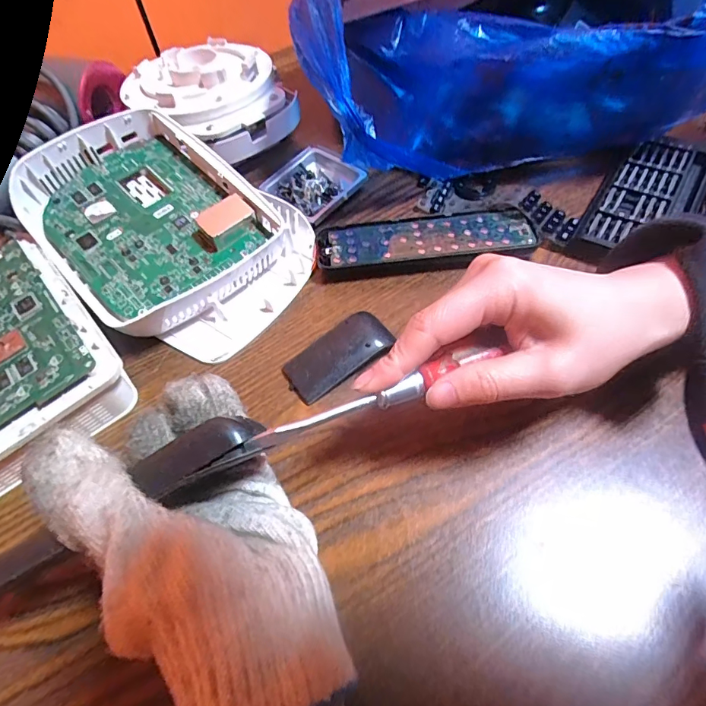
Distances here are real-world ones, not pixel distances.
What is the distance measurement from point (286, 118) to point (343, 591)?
1.226 feet

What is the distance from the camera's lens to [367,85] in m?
0.38

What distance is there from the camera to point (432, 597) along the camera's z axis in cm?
20.7

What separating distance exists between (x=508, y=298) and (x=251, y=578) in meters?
0.14

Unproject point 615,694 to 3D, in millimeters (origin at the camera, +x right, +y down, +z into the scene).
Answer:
(105, 137, 182)

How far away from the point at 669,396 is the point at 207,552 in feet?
0.82

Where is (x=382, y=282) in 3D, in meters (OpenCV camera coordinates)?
(0.021, -0.051, 0.322)

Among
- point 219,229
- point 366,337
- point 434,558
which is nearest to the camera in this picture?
point 434,558

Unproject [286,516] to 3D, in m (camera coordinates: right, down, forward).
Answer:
(-0.029, 0.071, 0.196)

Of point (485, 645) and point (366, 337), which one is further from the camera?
point (366, 337)

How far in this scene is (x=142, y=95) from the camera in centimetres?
38.8

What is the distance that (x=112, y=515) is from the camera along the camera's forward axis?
0.16 metres

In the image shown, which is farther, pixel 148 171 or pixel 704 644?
pixel 148 171

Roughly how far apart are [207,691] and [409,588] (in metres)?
0.10

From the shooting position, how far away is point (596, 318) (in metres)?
0.19

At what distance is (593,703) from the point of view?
18.1 cm

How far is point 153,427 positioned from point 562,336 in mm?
180

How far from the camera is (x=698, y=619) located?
198 mm

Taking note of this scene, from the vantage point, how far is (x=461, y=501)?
0.23 metres

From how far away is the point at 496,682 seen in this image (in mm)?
187

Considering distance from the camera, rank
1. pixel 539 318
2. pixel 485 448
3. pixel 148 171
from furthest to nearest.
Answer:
pixel 148 171 > pixel 485 448 > pixel 539 318

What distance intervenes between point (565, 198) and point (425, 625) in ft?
1.05

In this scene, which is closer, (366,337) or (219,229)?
(366,337)
